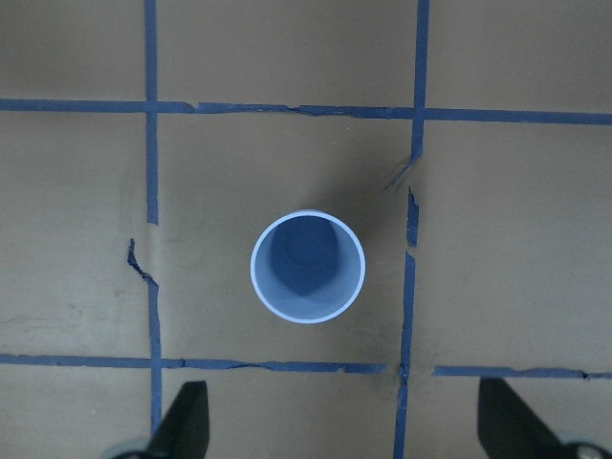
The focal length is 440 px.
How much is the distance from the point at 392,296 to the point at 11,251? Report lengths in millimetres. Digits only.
337
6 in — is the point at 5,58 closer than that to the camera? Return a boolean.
False
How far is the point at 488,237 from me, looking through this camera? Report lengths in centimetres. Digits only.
37.6
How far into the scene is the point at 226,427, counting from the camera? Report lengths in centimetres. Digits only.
40.4
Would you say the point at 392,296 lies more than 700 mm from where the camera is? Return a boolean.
False
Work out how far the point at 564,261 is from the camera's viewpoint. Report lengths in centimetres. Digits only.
37.8
